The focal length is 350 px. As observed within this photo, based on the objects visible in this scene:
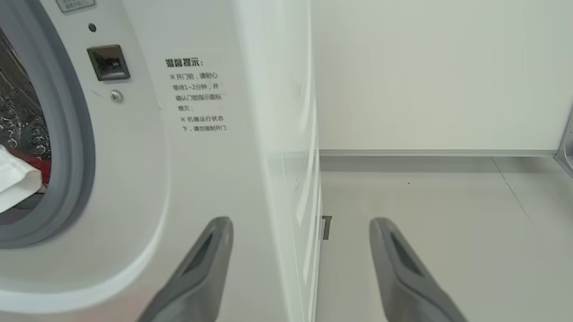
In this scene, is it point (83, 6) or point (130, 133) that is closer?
point (83, 6)

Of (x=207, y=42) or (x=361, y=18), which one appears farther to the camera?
(x=361, y=18)

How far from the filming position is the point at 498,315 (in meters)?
0.539

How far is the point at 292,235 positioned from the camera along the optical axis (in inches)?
12.79

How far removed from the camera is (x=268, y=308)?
0.310 meters

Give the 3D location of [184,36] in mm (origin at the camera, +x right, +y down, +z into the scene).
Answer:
(-56, -67, 206)

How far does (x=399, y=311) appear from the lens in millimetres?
82

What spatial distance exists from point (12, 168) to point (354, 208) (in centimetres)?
69.6

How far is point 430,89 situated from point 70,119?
0.747 metres

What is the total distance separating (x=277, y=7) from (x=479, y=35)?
0.619 meters

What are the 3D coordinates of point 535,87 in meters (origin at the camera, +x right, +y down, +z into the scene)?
(0.537, -0.158, 0.784)

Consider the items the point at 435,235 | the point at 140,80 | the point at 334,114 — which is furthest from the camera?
the point at 334,114

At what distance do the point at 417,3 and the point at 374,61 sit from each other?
0.131 metres

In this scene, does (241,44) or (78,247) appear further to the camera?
(78,247)

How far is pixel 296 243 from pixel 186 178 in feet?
0.490

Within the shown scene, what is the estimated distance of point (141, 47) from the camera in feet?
0.692

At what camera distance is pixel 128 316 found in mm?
334

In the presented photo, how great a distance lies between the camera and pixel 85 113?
0.254 metres

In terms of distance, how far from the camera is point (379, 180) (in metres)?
0.942

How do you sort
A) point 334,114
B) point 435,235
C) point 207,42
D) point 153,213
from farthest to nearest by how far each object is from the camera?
1. point 334,114
2. point 435,235
3. point 153,213
4. point 207,42

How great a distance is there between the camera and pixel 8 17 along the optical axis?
227mm

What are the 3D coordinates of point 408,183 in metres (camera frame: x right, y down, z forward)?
(0.316, 0.058, 0.920)

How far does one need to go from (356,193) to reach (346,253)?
9.08 inches
